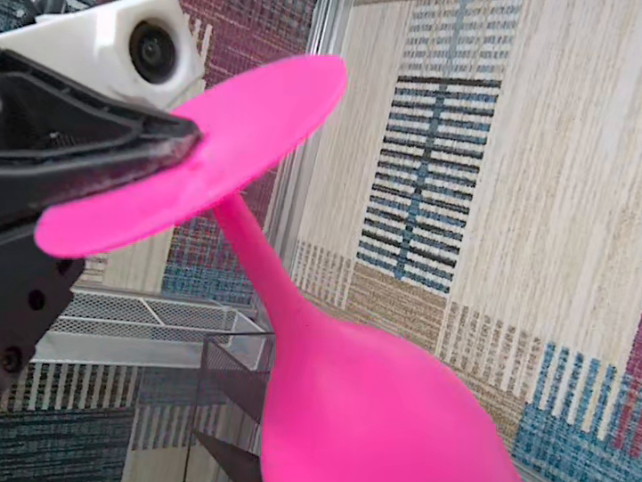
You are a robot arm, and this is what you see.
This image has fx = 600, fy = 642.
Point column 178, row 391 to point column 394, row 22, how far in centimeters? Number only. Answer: 53.6
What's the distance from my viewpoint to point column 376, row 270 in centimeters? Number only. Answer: 73.9
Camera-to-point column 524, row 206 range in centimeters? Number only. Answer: 58.3
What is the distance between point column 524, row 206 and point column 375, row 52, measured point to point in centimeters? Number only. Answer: 30.4
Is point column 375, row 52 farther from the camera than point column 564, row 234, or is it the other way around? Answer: point column 375, row 52
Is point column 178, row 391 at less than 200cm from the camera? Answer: yes
